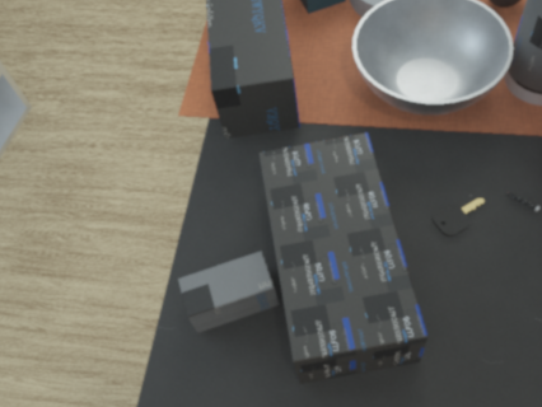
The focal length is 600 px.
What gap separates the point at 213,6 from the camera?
57.0cm

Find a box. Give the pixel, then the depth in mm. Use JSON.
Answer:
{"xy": [248, 42], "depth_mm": 541}

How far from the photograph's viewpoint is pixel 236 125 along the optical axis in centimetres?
56.1

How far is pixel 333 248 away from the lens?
0.44m

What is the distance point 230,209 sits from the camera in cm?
53.9

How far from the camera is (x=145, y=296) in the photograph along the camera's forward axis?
1392mm

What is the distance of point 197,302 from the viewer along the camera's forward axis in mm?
458

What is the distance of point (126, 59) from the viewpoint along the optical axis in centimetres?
178.8
